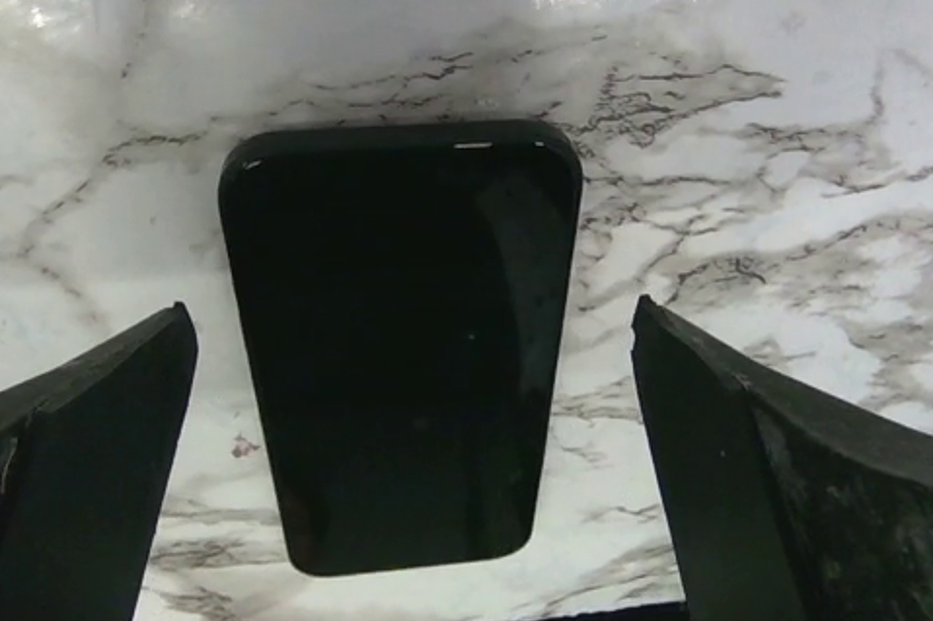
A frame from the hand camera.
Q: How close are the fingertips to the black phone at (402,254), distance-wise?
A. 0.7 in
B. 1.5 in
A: A
